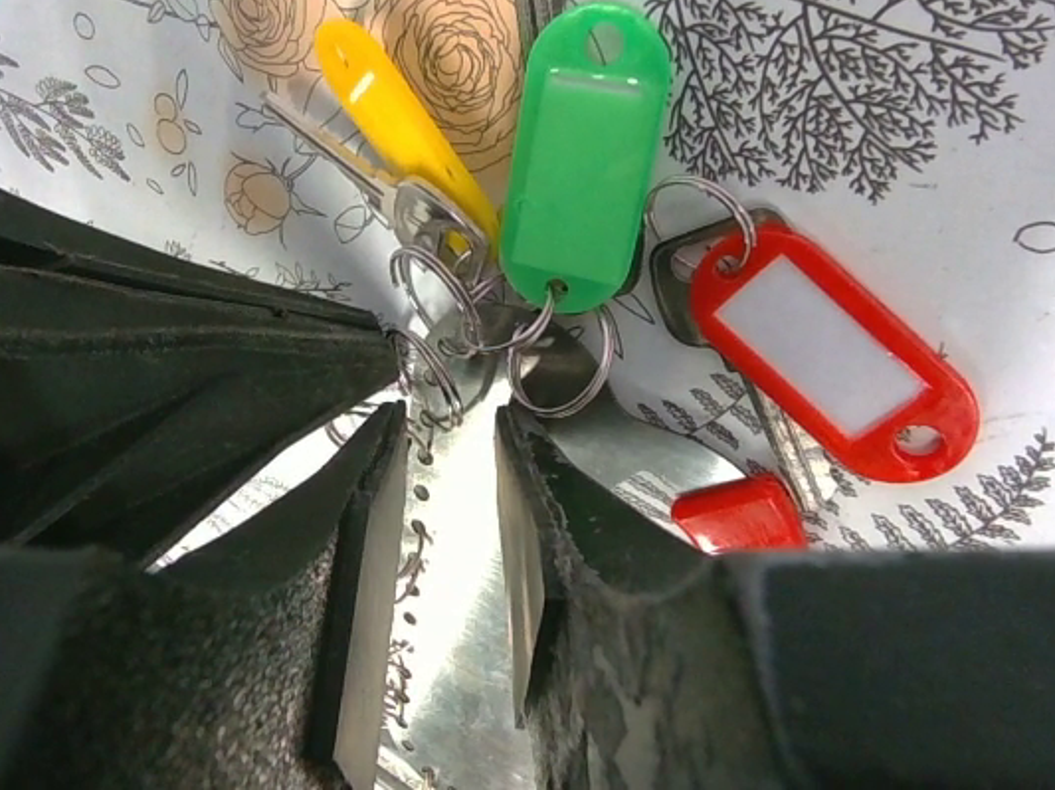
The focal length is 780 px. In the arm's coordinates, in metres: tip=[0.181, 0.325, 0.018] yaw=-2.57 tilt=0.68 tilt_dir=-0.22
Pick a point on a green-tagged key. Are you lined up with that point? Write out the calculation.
Green-tagged key: pixel (592, 115)
Going straight down, the gripper lands at: (479, 397)
Gap right in the picture ≈ 0.023 m
Gap up in the picture ≈ 0.059 m
Picture right, in the arm's axes = (cos(yaw), sin(yaw)) = (cos(-2.57), sin(-2.57)) = (-0.841, -0.541)
Picture up, in the arm's axes = (-sin(yaw), cos(yaw)) = (0.541, -0.841)
Move = gap right × picture right + gap up × picture up = 0.023 × (-0.841, -0.541) + 0.059 × (0.541, -0.841) = (0.013, -0.062) m
New position = tip + move = (0.181, 0.325) + (0.013, -0.062) = (0.194, 0.263) m
Distance to move = √(0.013² + (-0.062)²) = 0.063 m
Lined up (within 0.02 m)? 0.063 ≥ 0.02, so no
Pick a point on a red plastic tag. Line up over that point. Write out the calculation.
Red plastic tag: pixel (790, 319)
Going straight down, the gripper lands at: (479, 397)
Gap right in the picture ≈ 0.056 m
Gap up in the picture ≈ 0.029 m
Picture right, in the arm's axes = (cos(yaw), sin(yaw)) = (cos(-2.57), sin(-2.57)) = (-0.841, -0.541)
Picture up, in the arm's axes = (-sin(yaw), cos(yaw)) = (0.541, -0.841)
Move = gap right × picture right + gap up × picture up = 0.056 × (-0.841, -0.541) + 0.029 × (0.541, -0.841) = (-0.031, -0.055) m
New position = tip + move = (0.181, 0.325) + (-0.031, -0.055) = (0.150, 0.270) m
Distance to move = √((-0.031)² + (-0.055)²) = 0.063 m
Lined up before moving (within 0.02 m)? 0.063 ≥ 0.02, so no
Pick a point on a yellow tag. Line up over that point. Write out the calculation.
Yellow tag: pixel (363, 78)
Going straight down, the gripper lands at: (479, 397)
Gap right in the picture ≈ -0.014 m
Gap up in the picture ≈ 0.062 m
Picture right, in the arm's axes = (cos(yaw), sin(yaw)) = (cos(-2.57), sin(-2.57)) = (-0.841, -0.541)
Picture up, in the arm's axes = (-sin(yaw), cos(yaw)) = (0.541, -0.841)
Move = gap right × picture right + gap up × picture up = -0.014 × (-0.841, -0.541) + 0.062 × (0.541, -0.841) = (0.045, -0.045) m
New position = tip + move = (0.181, 0.325) + (0.045, -0.045) = (0.226, 0.280) m
Distance to move = √(0.045² + (-0.045)²) = 0.064 m
Lined up before moving (within 0.02 m)? 0.064 ≥ 0.02, so no
